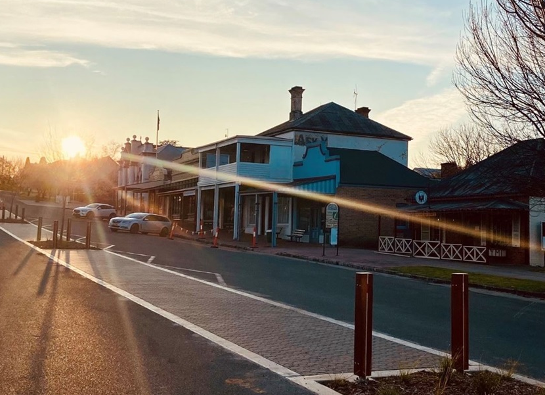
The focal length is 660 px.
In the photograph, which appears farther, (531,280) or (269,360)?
(531,280)

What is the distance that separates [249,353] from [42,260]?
497 inches

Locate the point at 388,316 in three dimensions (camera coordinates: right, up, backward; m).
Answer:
(2.06, -2.11, -11.89)

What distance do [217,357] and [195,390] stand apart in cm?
145

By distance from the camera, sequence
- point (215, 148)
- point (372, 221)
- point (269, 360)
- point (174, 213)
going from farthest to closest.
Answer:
point (174, 213), point (215, 148), point (372, 221), point (269, 360)

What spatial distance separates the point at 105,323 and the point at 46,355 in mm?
2133

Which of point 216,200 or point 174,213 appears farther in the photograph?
point 174,213

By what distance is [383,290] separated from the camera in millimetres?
16092

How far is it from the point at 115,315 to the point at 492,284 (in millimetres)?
11474

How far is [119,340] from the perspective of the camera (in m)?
8.30

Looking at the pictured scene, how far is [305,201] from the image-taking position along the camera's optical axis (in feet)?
124

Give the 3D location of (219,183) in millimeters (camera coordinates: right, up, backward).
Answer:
(-3276, 899, -40737)

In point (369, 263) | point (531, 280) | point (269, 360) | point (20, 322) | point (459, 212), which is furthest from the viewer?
point (459, 212)

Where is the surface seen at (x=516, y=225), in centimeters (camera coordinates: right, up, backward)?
(1011, -113, -2771)

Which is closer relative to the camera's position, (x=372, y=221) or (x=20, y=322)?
(x=20, y=322)

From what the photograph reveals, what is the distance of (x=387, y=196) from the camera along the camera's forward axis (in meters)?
36.8

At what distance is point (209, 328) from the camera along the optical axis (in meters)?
9.50

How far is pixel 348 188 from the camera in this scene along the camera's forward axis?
3554cm

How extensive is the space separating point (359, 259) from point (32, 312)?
1668 centimetres

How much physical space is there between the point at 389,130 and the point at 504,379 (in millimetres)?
43236

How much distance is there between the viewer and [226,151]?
42.9 metres

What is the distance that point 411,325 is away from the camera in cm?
1105

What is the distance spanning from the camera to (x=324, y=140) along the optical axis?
40.7 meters
